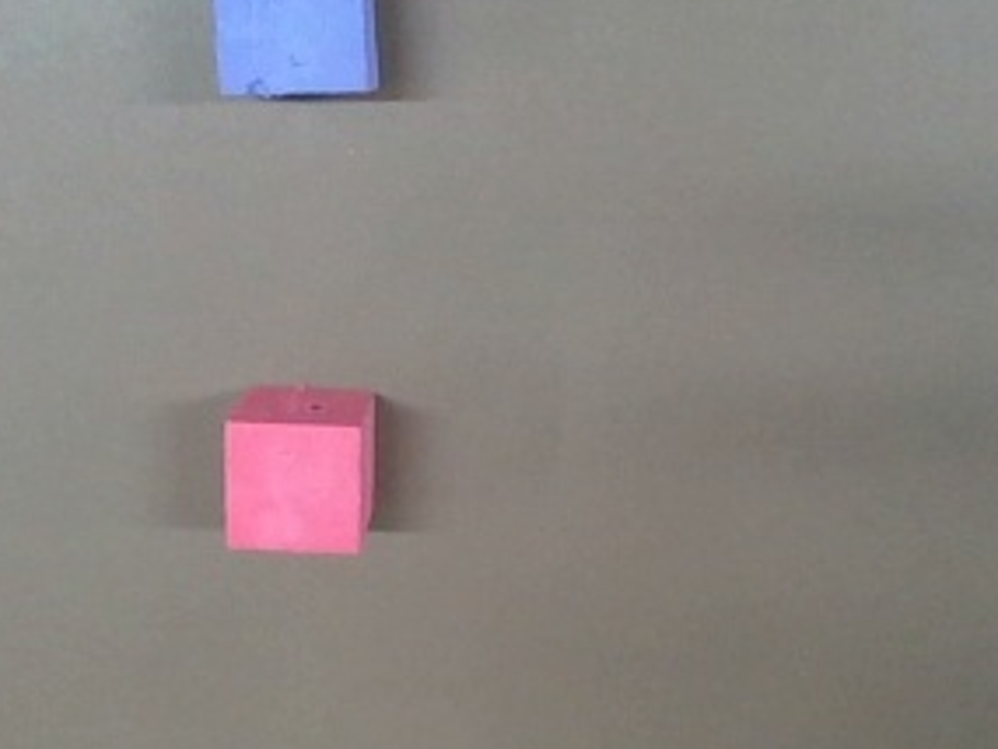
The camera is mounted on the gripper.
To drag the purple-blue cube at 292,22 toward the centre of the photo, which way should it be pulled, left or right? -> right
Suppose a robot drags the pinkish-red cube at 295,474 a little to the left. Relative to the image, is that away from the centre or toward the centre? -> away from the centre
